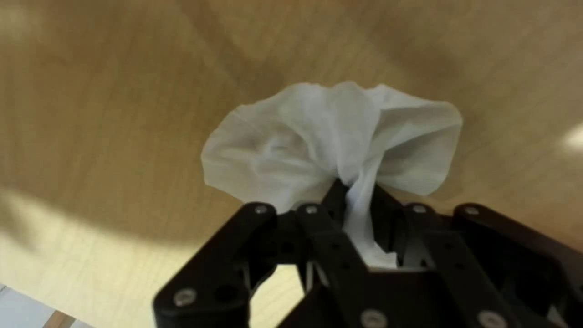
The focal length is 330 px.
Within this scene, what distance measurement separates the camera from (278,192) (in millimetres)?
169

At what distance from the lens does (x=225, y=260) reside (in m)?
0.097

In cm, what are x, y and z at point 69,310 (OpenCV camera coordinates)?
(-24.9, 16.0, 37.0)

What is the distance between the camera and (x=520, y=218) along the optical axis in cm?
16.5

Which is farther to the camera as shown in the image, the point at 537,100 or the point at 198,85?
the point at 198,85

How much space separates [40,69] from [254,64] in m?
0.117

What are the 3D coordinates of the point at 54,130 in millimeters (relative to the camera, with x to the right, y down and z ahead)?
(-143, -20, 199)

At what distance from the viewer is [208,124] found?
0.557 ft

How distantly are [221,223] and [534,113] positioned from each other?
17.7 centimetres

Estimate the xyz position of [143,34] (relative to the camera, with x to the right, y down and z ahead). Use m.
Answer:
(-0.066, -0.057, 0.147)

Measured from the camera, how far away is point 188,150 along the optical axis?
18.4 cm

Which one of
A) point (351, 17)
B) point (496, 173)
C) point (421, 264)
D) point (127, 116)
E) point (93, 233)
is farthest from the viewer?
point (93, 233)

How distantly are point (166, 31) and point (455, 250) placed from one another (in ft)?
0.453

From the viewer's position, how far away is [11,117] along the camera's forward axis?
0.662 ft

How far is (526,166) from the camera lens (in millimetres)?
147

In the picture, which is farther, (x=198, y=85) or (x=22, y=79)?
(x=22, y=79)

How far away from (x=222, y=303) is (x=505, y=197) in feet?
0.466

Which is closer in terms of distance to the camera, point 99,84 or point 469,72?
point 469,72

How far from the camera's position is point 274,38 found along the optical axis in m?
0.136

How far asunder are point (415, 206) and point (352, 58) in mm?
63

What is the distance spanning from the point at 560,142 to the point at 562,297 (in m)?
0.075

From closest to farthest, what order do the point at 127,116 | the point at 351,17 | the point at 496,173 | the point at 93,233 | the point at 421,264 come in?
the point at 421,264
the point at 351,17
the point at 496,173
the point at 127,116
the point at 93,233

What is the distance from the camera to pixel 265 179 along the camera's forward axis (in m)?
0.169
